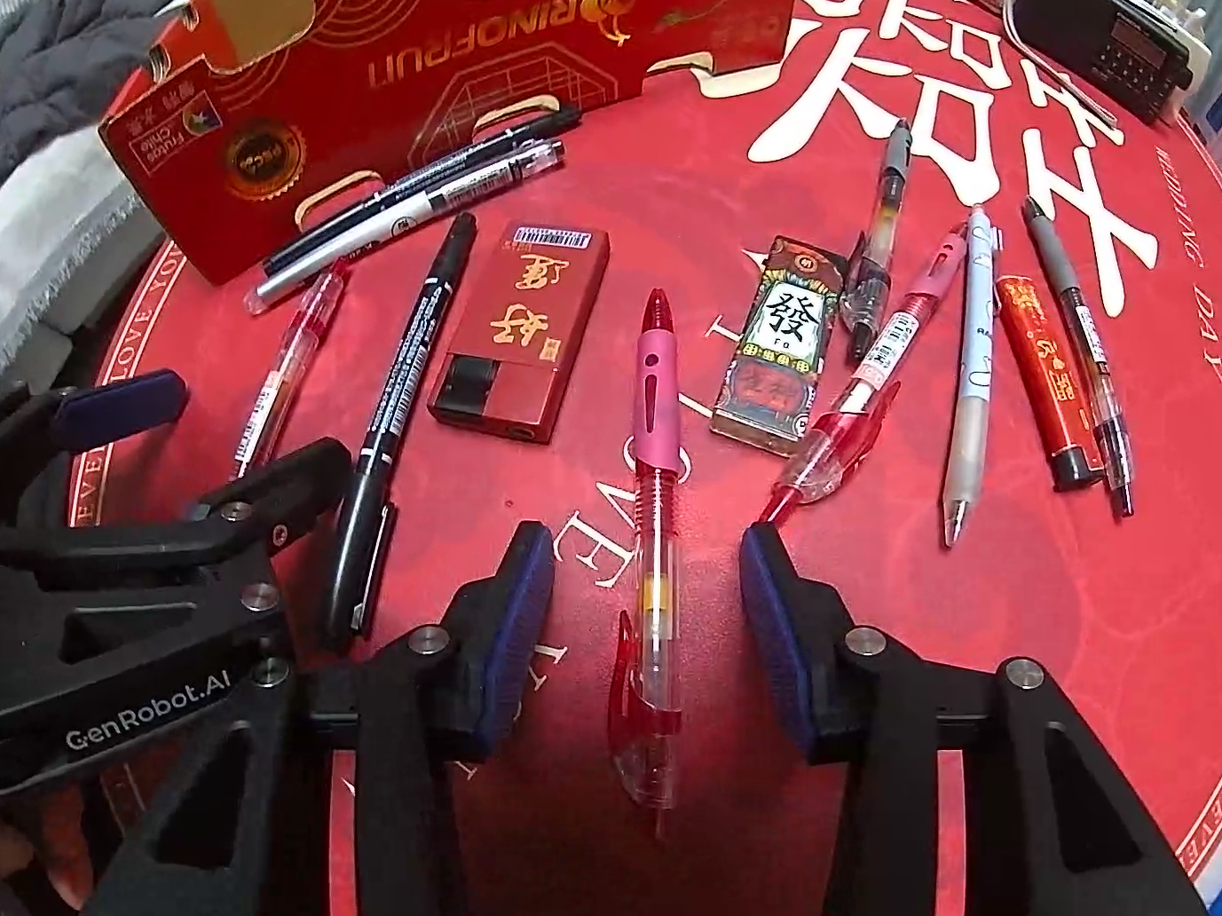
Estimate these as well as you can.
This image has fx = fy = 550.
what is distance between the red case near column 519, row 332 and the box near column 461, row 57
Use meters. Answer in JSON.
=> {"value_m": 0.109}
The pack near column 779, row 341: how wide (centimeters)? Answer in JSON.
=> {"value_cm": 2.3}
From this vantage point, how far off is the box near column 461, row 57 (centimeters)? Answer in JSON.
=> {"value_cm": 16.0}
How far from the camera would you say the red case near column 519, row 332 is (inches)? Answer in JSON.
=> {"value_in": 5.6}
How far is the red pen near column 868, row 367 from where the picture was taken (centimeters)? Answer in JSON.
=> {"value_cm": 13.9}
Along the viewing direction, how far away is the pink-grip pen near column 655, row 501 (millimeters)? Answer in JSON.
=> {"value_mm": 126}
